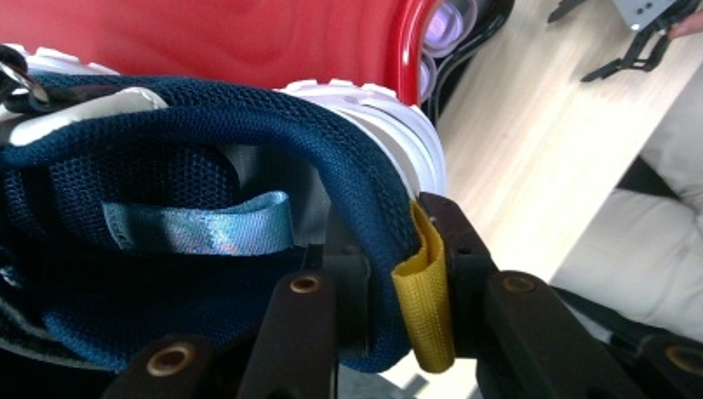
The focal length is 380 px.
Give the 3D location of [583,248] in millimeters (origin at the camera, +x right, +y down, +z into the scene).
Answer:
(355, 74, 570)

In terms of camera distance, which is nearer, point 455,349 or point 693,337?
point 455,349

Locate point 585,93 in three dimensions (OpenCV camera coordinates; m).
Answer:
(0.293, -0.133, 0.466)

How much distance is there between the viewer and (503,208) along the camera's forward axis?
511 millimetres

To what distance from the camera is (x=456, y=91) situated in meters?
0.50

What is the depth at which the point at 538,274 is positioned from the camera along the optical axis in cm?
51.3

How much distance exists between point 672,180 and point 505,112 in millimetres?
326

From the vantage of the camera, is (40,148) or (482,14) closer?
(40,148)

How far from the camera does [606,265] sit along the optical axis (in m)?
0.56

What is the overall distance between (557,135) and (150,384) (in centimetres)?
53.1

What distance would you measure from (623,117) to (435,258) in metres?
0.51

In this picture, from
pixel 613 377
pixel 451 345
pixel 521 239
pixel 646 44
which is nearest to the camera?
pixel 613 377

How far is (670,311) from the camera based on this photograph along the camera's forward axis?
53.8 centimetres

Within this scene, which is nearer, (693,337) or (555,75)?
(555,75)

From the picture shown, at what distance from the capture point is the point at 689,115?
0.52 metres

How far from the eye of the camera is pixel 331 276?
0.07 meters

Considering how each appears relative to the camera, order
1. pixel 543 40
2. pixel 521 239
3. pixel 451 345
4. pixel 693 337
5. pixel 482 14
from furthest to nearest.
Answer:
pixel 693 337 → pixel 521 239 → pixel 543 40 → pixel 482 14 → pixel 451 345

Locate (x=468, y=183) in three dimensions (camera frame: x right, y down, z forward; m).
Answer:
(0.162, -0.022, 0.518)

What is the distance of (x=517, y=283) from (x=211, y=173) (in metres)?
0.08

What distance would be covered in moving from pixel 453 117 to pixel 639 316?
428 mm

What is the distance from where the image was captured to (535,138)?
488 mm

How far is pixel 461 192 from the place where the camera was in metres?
0.52

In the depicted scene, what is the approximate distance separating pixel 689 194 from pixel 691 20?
1.119 ft
